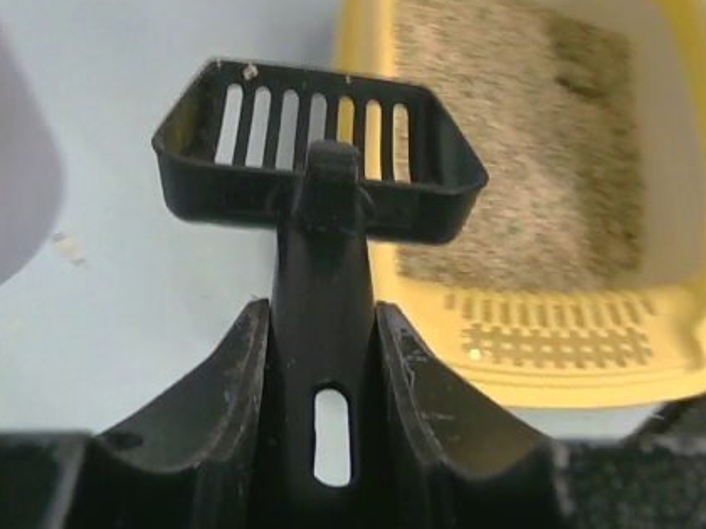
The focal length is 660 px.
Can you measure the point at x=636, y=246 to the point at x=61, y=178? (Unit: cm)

About 46.9 centimeters

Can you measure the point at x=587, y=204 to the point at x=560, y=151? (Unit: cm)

About 4.8 centimeters

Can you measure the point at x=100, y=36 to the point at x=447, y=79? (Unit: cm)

About 30.9 centimeters

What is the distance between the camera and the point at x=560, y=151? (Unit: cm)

About 53.8 centimeters

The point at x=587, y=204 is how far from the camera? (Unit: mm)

About 533 millimeters

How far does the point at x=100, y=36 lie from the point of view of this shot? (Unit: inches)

About 22.3 inches

